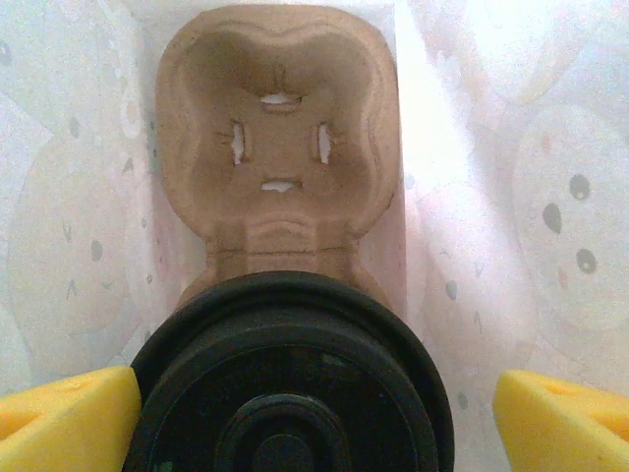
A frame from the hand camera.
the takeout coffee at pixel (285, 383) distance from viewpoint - 9.5 cm
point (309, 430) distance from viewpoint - 9.2 cm
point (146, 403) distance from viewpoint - 9.2 cm
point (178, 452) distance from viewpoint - 9.0 cm
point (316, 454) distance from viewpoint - 9.1 cm
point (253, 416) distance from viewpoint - 9.2 cm
